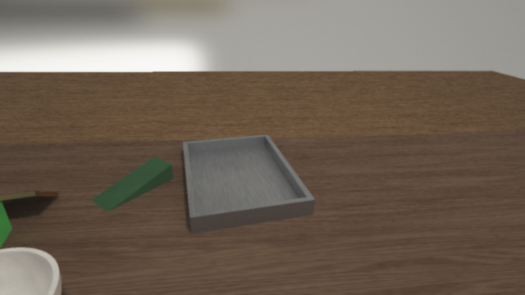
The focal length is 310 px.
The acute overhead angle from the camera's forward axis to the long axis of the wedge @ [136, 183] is 36°.
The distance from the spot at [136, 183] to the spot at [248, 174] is 7 inches.
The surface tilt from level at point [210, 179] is 0°.
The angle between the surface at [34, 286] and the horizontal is 58°.
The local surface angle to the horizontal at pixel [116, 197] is 13°.
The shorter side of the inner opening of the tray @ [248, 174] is 6 inches.
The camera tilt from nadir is 65°.
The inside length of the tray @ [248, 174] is 8 inches.
